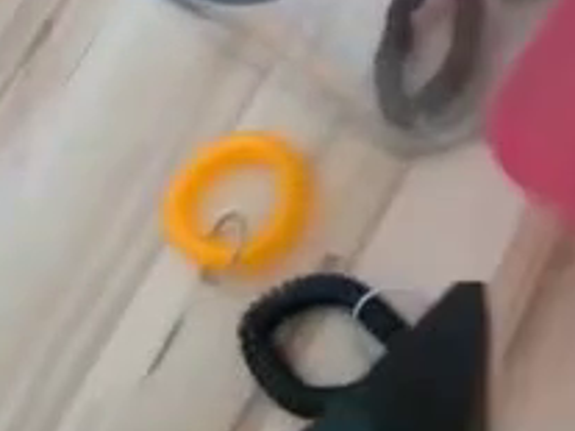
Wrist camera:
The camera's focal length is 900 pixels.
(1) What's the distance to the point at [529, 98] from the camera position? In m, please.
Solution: 0.276 m.
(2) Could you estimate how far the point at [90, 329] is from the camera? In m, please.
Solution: 0.324 m.
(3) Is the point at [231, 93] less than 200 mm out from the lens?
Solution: Nope.
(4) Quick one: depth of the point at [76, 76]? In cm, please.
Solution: 37.7 cm.
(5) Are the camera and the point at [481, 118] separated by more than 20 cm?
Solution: Yep.
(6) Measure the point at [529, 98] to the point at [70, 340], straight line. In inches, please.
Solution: 6.9 in.
